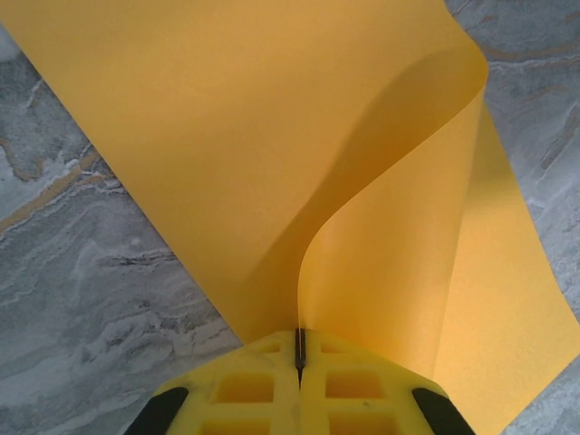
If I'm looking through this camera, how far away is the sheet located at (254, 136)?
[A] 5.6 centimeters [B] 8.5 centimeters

[B] 8.5 centimeters

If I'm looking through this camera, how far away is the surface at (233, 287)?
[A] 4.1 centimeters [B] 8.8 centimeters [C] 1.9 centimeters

[B] 8.8 centimeters

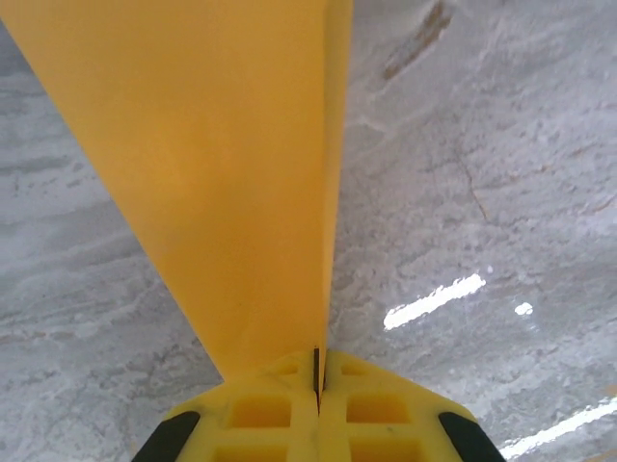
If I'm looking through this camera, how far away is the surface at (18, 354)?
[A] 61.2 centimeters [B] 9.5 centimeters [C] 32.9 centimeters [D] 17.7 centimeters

[B] 9.5 centimeters

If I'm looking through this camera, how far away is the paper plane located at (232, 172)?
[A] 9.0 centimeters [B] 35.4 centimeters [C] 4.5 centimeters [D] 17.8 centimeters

[A] 9.0 centimeters

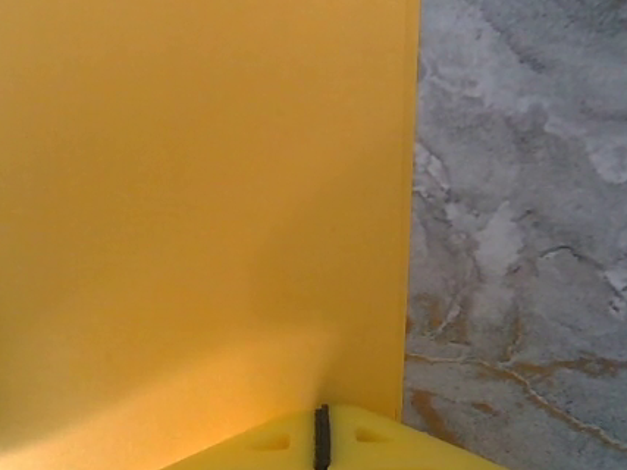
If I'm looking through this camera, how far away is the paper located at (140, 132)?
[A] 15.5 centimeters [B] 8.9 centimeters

[B] 8.9 centimeters

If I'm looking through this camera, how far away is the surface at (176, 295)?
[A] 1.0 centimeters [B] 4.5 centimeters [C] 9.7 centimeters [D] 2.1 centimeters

[C] 9.7 centimeters

